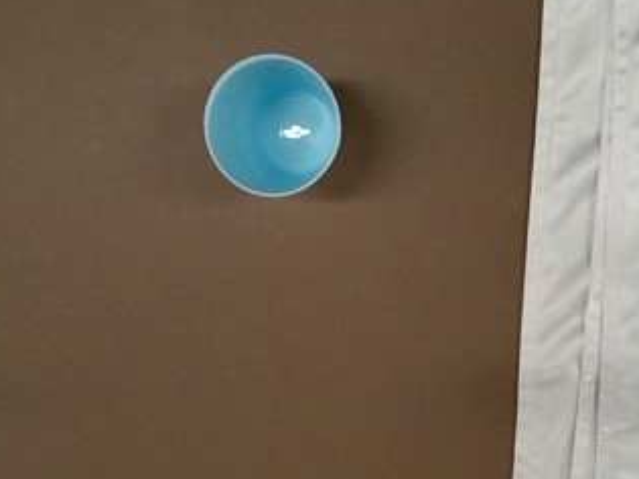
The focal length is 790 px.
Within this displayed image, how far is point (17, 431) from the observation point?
1.904 feet

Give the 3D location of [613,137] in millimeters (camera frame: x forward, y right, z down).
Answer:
(498, 189, -66)

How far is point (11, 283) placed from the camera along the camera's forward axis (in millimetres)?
571

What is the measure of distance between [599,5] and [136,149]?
0.312 metres

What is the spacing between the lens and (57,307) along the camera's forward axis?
567 mm

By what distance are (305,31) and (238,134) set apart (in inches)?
3.27

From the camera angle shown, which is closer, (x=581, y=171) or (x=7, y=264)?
(x=581, y=171)

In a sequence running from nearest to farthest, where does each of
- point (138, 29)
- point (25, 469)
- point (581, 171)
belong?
point (581, 171) < point (138, 29) < point (25, 469)

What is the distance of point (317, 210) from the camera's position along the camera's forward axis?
53.4 cm

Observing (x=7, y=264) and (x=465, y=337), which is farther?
(x=7, y=264)

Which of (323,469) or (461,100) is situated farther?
(323,469)

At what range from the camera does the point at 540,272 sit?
1.682 feet

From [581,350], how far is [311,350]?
184 millimetres

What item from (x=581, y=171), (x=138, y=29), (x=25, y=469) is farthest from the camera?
(x=25, y=469)

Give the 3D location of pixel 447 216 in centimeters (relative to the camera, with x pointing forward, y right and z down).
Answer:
(52.1, 8.5, -1.5)

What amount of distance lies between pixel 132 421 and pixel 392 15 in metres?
0.329

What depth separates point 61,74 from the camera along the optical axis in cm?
55.3

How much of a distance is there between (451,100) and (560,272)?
0.133 meters

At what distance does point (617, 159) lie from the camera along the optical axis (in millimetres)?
499

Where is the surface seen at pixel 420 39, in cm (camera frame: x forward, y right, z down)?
(51.5, 6.6, -12.6)

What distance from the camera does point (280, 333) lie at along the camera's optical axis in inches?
21.44

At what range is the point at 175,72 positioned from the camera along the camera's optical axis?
1.777 ft

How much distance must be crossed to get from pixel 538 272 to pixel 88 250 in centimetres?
30.6
